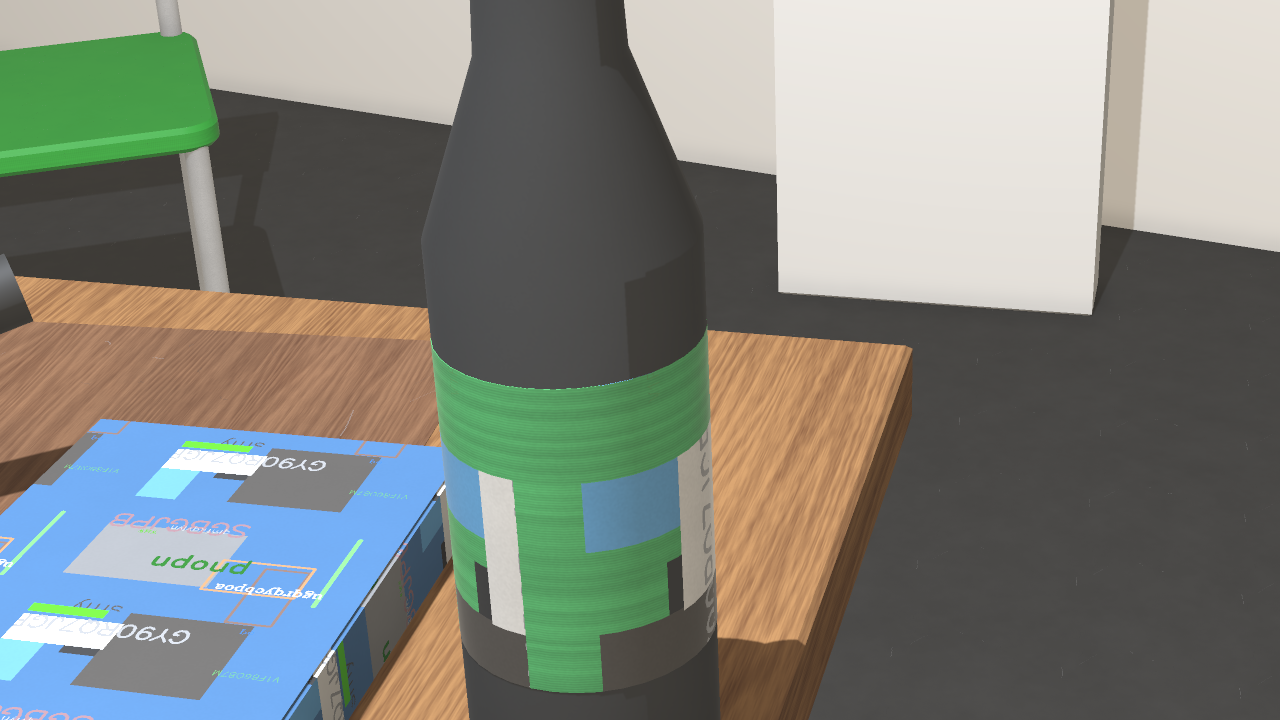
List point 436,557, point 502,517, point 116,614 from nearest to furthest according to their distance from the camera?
1. point 502,517
2. point 116,614
3. point 436,557

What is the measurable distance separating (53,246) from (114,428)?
107.53 inches

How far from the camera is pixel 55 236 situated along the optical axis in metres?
3.251

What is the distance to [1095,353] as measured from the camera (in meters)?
2.694

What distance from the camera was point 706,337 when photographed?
0.432 metres

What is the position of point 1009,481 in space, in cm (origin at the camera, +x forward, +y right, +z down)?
(239.6, 44.2, 14.5)

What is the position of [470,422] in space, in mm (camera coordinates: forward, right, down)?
(421, -36, 13)

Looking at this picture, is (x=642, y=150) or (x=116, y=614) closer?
(x=642, y=150)

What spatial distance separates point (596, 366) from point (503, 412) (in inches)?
0.89

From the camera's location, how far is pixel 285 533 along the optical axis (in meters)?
0.542

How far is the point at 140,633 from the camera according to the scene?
501 mm

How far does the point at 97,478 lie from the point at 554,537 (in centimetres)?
20.4

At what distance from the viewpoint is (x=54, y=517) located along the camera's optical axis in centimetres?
55.6

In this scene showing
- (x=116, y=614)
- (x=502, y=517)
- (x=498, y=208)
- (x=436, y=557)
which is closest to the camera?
(x=498, y=208)

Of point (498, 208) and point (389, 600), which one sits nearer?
point (498, 208)

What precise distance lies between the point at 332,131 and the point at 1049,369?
1546mm

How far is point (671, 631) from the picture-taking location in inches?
17.45

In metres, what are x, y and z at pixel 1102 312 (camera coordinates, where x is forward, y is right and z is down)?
(2.809, 0.648, -0.067)

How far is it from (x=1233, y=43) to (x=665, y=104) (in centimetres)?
96.5

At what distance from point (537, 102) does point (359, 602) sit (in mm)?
168

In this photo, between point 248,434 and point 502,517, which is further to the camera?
point 248,434

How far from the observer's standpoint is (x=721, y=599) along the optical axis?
0.546 meters

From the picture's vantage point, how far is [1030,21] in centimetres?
264.0
